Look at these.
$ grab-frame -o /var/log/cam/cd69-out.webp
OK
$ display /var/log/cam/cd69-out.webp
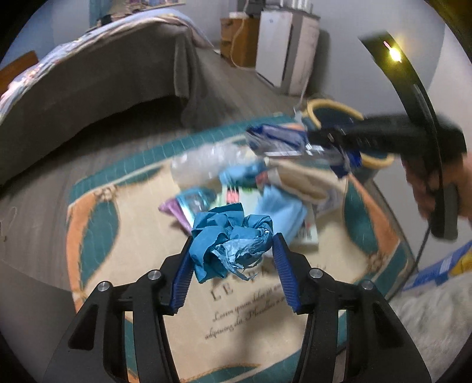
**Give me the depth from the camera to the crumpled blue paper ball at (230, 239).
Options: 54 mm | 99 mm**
99 mm

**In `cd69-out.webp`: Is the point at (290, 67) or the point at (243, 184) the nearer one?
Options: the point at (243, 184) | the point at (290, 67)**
the point at (243, 184)

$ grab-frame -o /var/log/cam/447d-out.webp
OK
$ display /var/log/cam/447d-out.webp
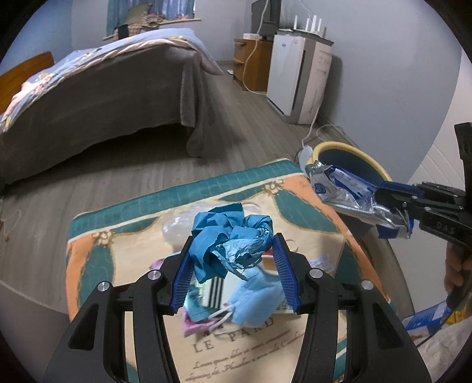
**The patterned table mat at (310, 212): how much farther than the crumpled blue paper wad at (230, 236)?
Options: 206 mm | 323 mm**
206 mm

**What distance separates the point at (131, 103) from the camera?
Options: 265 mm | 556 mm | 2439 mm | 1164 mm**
556 mm

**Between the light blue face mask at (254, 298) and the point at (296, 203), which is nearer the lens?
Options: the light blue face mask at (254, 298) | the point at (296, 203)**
the light blue face mask at (254, 298)

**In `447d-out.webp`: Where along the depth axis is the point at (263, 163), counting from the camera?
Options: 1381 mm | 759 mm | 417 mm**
759 mm

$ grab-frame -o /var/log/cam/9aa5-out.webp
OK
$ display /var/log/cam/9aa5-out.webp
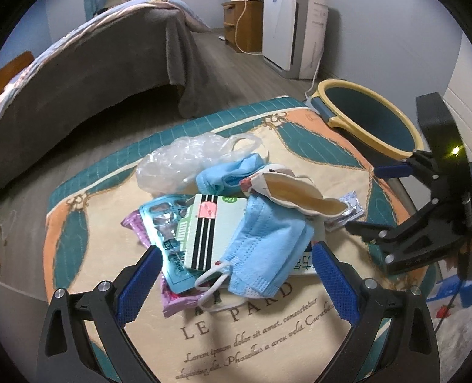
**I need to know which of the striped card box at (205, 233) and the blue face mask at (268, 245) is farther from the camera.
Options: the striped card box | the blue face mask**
the striped card box

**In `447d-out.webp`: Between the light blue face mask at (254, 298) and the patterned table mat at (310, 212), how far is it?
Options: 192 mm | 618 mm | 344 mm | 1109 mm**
192 mm

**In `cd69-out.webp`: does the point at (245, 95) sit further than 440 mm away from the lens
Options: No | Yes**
Yes

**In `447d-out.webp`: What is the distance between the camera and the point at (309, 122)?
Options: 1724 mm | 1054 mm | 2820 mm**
1054 mm

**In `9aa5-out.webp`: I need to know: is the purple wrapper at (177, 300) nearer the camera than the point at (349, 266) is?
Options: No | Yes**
No

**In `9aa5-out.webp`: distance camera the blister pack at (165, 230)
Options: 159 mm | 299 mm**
159 mm

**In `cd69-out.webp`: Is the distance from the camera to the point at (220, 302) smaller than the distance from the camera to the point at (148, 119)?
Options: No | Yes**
Yes

